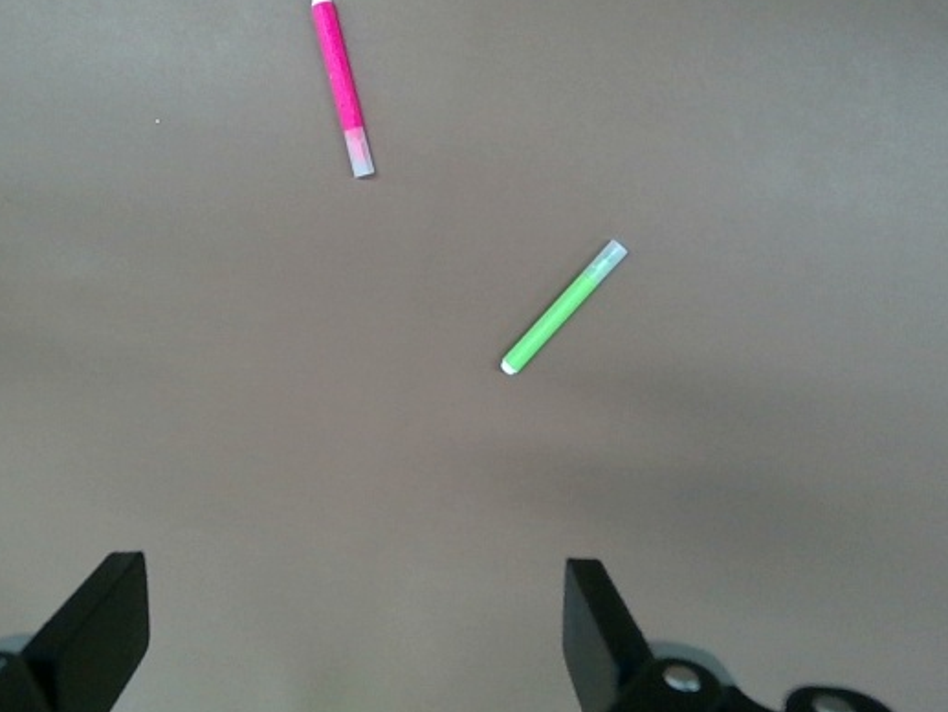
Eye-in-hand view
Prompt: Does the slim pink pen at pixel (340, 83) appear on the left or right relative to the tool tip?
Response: Left

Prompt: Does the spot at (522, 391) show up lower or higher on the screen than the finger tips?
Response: Higher

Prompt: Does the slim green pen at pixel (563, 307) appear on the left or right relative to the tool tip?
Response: Right

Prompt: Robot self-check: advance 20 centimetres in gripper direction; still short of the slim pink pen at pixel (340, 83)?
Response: Yes

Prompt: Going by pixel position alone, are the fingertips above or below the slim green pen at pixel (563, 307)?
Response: Below

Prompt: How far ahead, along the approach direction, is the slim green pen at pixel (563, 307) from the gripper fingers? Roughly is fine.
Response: Approximately 15 inches

